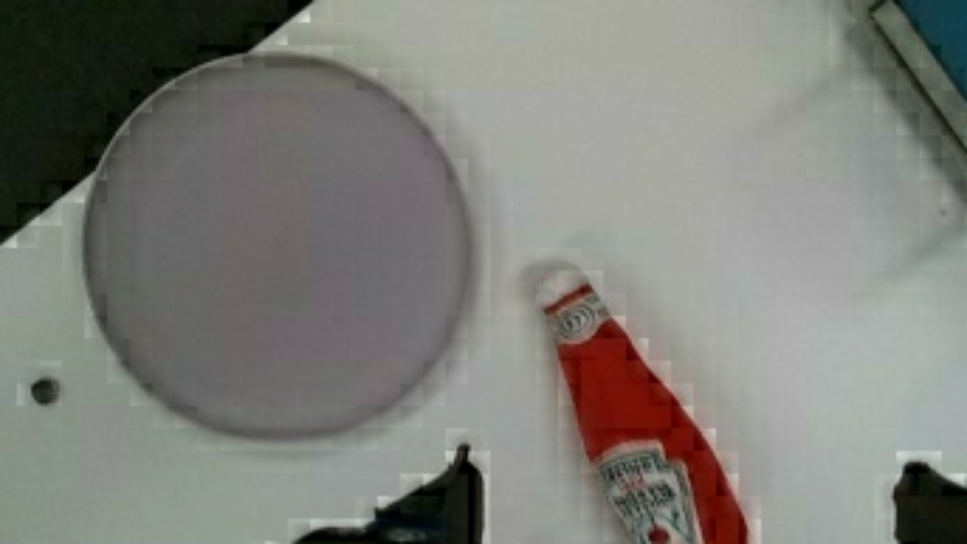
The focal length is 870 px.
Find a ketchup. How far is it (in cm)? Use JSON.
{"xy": [649, 452], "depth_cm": 50.3}
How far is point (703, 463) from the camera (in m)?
0.51
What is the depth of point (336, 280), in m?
0.50
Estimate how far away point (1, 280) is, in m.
0.51
